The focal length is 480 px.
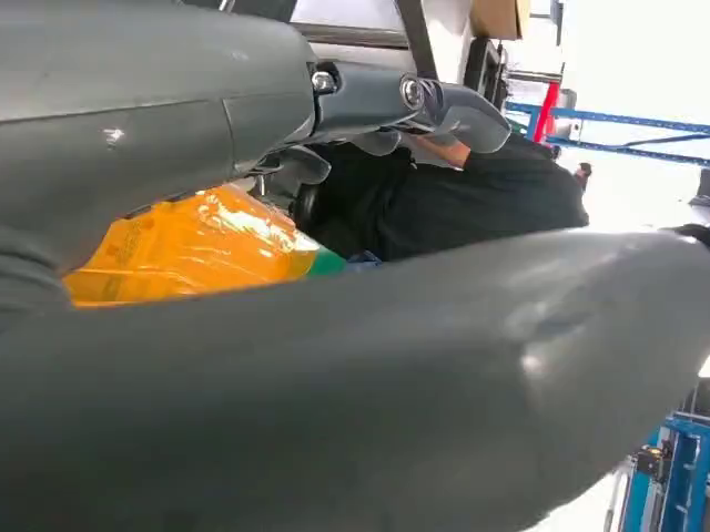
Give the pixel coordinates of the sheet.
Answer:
(186, 244)

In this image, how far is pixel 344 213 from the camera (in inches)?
51.47

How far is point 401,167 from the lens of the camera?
4.175ft

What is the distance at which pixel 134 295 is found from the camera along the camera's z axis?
408 millimetres

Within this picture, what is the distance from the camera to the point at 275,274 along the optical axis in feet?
1.99
